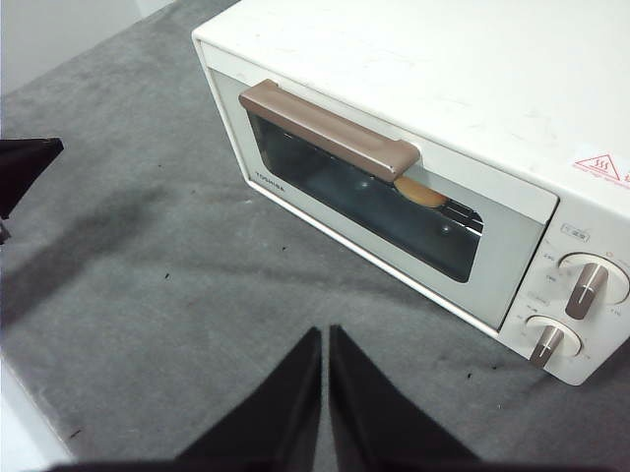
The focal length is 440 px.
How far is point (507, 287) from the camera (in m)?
0.31
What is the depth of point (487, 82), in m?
0.27
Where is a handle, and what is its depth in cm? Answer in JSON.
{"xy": [381, 156], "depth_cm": 26.4}
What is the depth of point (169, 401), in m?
0.38
